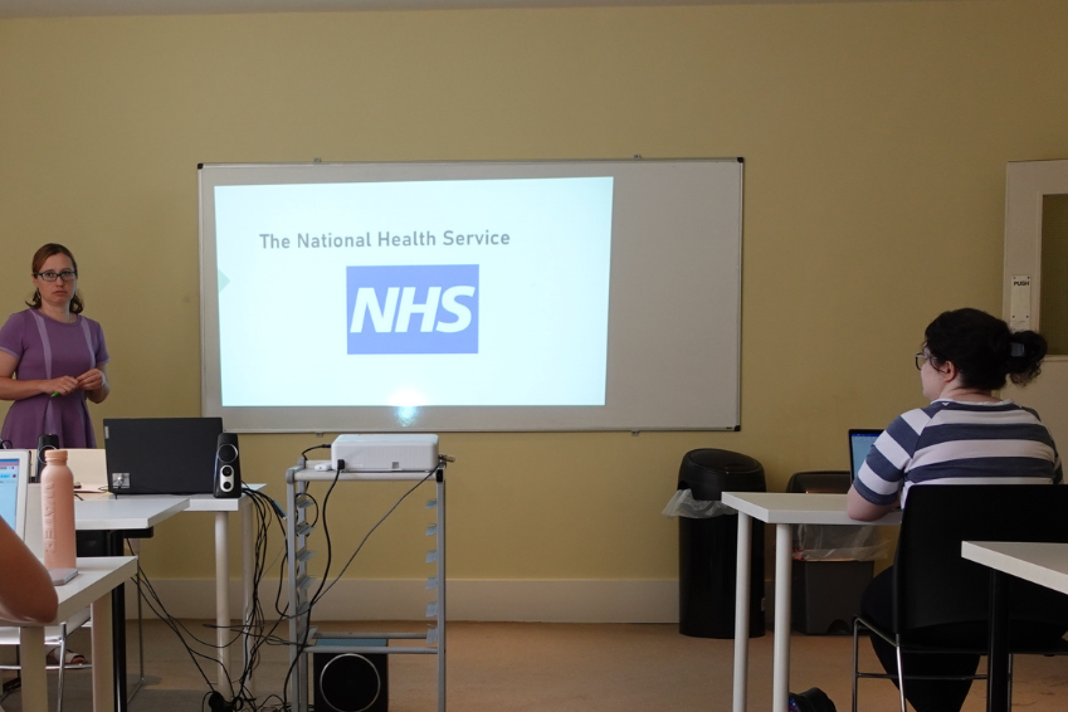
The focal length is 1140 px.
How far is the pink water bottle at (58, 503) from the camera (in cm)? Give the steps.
Endpoints: (55, 448), (60, 570)
Physical size ≈ 23.3 cm
Size in the image = √((60 − 55)² + (570 − 448)²) = 122 px
Depth = focal length × physical size ÷ size in the image = 1140 × 23.3 ÷ 122 = 217.7 cm
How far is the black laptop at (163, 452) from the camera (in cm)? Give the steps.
Endpoints: (105, 455), (215, 455)
Physical size ≈ 36.2 cm
Size in the image = 215 − 105 = 110 px
Depth = focal length × physical size ÷ size in the image = 1140 × 36.2 ÷ 110 = 375.2 cm
